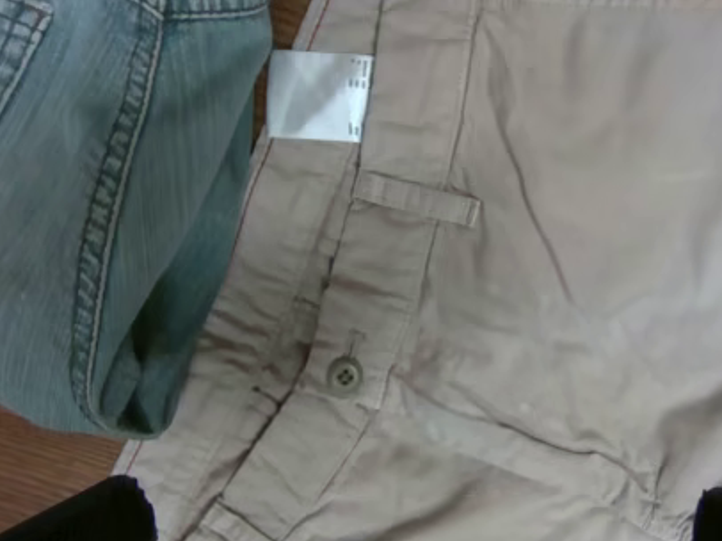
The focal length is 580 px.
The denim shorts at (50,95) left of the gripper? Answer in JSON.
Answer:
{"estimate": true}
Based on the wrist camera, what up or down move of the end effector aligns it with the white label? I need it in mm. A rough figure will do. Answer in JSON. Positive means up.
Answer:
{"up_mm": 49}
So is the button left of the fingers, or right of them? Answer in JSON.
Answer:
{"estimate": "left"}
How far to go forward till I'm level with the beige shorts at (630,266)? I need it in mm. A rough figure will do. Answer in JSON.
Answer:
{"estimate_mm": 188}
In the wrist camera's image, what's the vertical gap between the denim shorts at (50,95) and the gripper's pointing direction? I need it in mm. A rough figure will do. Answer in JSON. Positive means up.
Answer:
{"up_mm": 49}
How far does the TCP still need to travel forward to reach the level of the button? I need it in mm. A rough figure will do. Answer in JSON.
Answer:
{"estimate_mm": 165}
